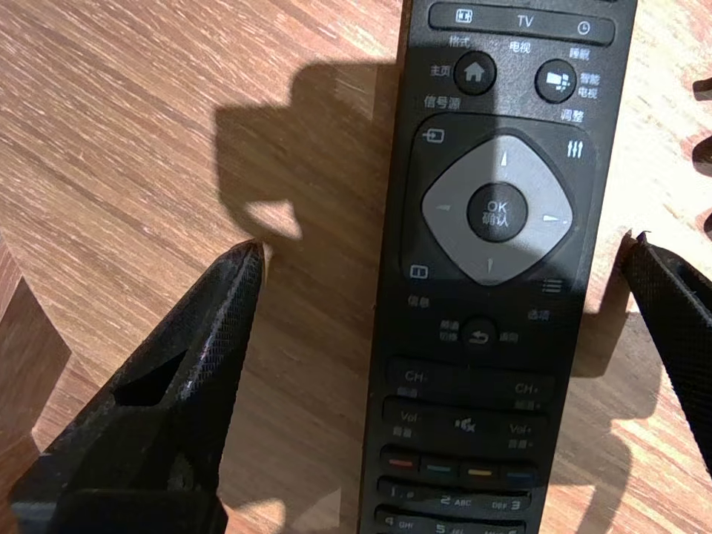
Operator: Estimate the camera's range to point (625,30). No need to be exact.
Robot: About 4 inches.
Operator: Estimate the camera's range to point (340,437). No need to be exact.
Robot: It's about 6 inches away.
Operator: camera to point (423,23) longer than camera to point (142,259)?
Robot: Nope
Operator: Of point (306,51) and point (231,478), which sits deeper in the scene?
Robot: Point (231,478) is further away.
Operator: I'd like the distance from the camera to point (623,103). No need to be exact.
Robot: Close to 5 inches.
Operator: Let me check the distance from point (231,478) to point (423,23). No need to be exact.
Robot: About 6 inches.
